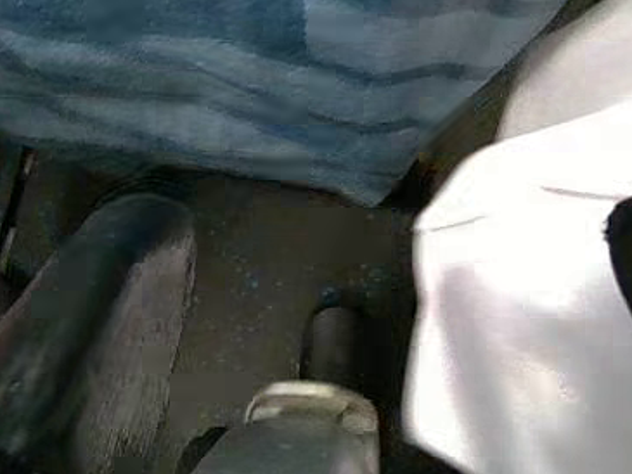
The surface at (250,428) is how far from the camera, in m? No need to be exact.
Looks like 0.30 m.
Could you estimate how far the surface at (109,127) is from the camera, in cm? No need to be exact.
38 cm from the camera.
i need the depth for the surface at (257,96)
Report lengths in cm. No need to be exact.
31 cm or so.
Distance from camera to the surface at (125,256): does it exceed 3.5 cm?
Yes.
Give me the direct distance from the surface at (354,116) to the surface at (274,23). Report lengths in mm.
Approximately 90 mm.
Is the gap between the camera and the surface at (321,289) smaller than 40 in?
Yes.
